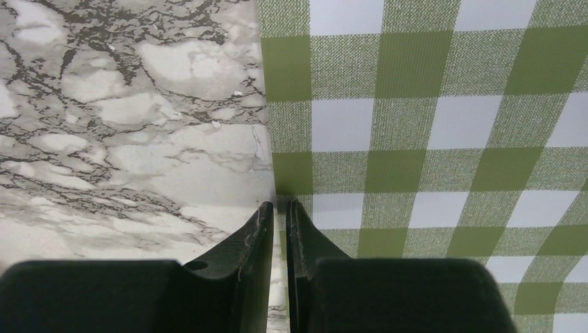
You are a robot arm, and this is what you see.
Operator: Give the 3D distance separating the surface at (532, 58) and the cloth at (430, 125). (in inches) Answer in JSON.
Robot: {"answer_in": 1.6}
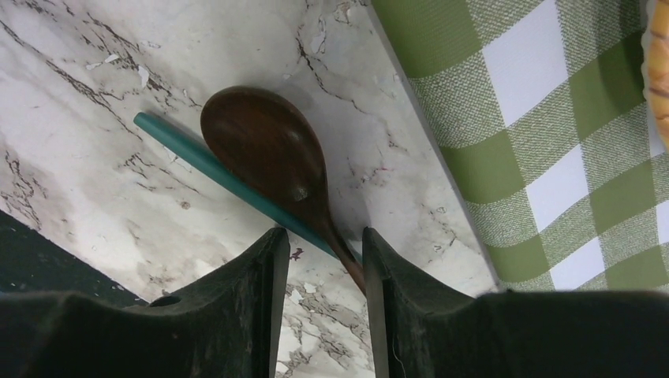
Operator: Give the 3D distance separating the teal utensil handle at (189, 153) and the dark wooden spoon at (263, 150). (in inches) Answer in JSON.
Robot: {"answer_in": 1.3}
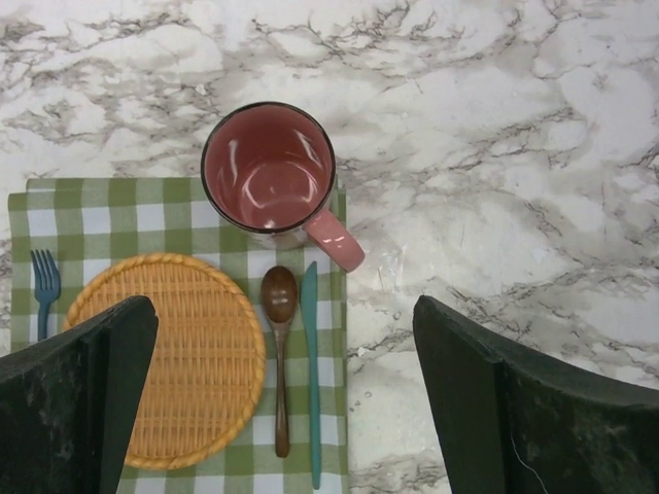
Operator: Give the 3D distance separating the surface at (142, 314) and the pink mug at (269, 170). (in inches) Answer in JSON.
Robot: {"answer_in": 10.6}
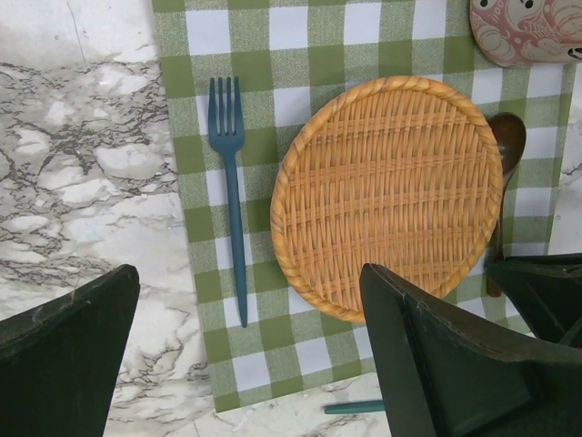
Operator: Give the 3D distance separating the cloth at (191, 228) and the plate at (386, 196). (in inches) Answer in JSON.
Robot: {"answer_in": 5.6}
